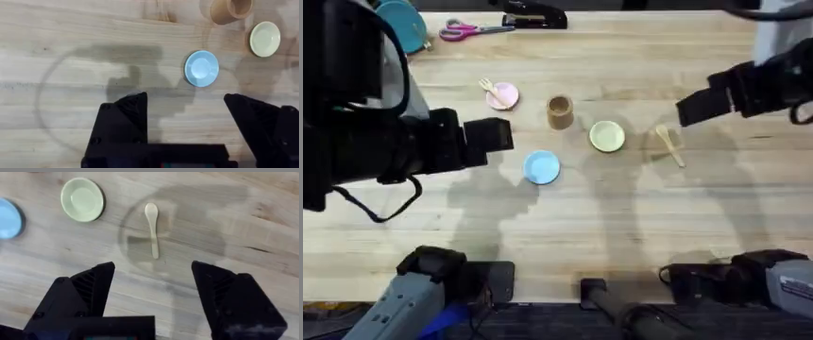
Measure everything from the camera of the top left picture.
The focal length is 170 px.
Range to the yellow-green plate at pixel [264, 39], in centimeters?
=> 39.5
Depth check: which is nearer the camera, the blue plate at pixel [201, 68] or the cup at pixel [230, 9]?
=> cup
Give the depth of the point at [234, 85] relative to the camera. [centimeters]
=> 40.2
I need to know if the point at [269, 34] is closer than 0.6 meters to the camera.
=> Yep.
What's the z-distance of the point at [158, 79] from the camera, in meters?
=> 0.365
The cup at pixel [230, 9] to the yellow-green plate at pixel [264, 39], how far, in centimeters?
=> 14.8
